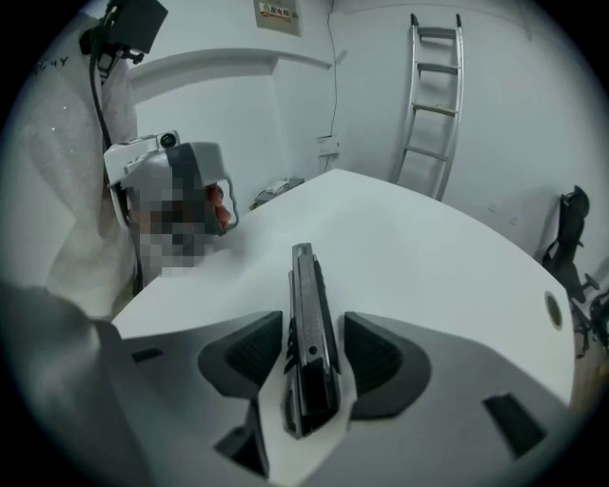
[request] What distance separates point [273, 182] from the camera? In inches, please. No need to be exact.
[reply] 48 inches
[request] Compute the depth of point [255, 156] in camera coordinates. In inches, please. No need to be exact.
[reply] 40 inches
[request] Q: distance between point [302, 159] and point [236, 154]? In inches, please. No need to be exact.
[reply] 25 inches
[request] Quick one: depth of point [236, 154]? In inches, please. No need to be exact.
[reply] 36 inches
[request] Is point [380, 170] more than 100 inches from where the picture was taken? (yes/no)
[reply] no
[request] What's the camera's distance to point [240, 308]? In inches, please. No need to be exact.
[reply] 5 inches
[request] Which has the lower depth value, point [302, 159] or point [379, 243]?
[reply] point [379, 243]
